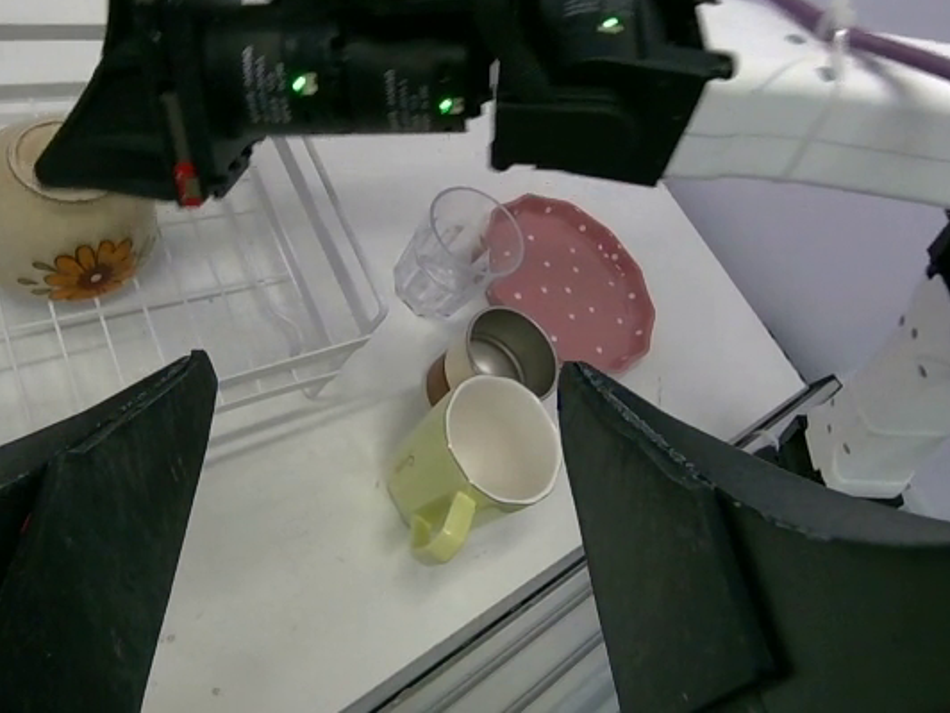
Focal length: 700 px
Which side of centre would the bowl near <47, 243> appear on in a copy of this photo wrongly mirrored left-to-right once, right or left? right
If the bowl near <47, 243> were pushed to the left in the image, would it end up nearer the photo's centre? no
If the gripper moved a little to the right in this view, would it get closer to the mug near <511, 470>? yes
